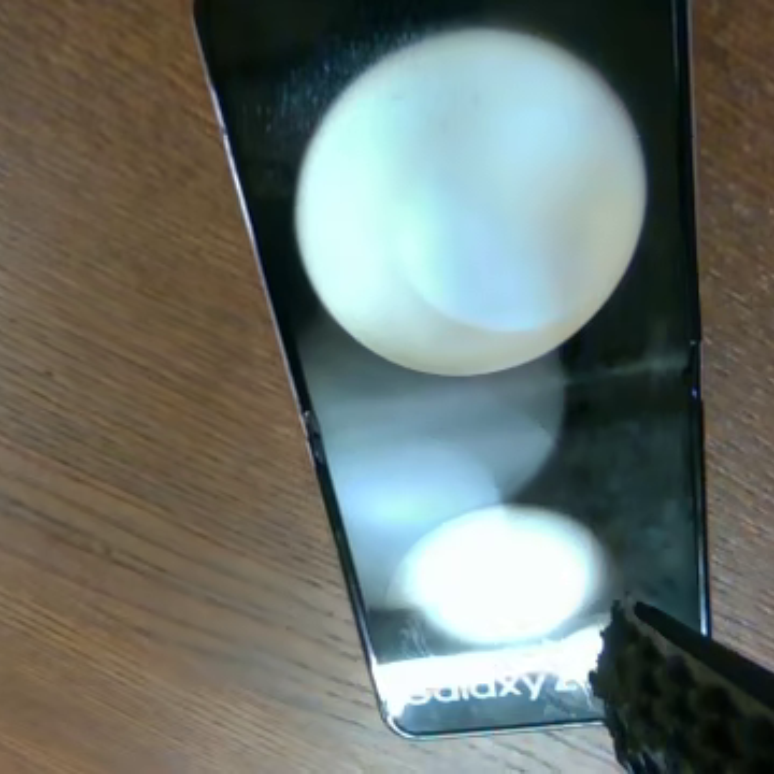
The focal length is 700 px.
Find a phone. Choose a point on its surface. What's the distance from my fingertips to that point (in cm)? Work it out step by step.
Where the fingertips would meet: at (282, 635), depth ≈ 9.5 cm
Phone: at (504, 323), depth ≈ 12.4 cm
Ahead = object depth - fingertip depth = 12.4 - 9.5 = 2.9 cm
Right of the fingertips ≈ 3.9 cm
Down from the fingertips ≈ -4.5 cm
Straight-line distance = √(ahead² + right² + down²) = √(2.9² + 3.9² + (-4.5)²) = 6.6 cm
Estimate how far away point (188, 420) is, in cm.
14.7
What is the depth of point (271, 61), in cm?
11.3
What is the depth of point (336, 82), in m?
0.113
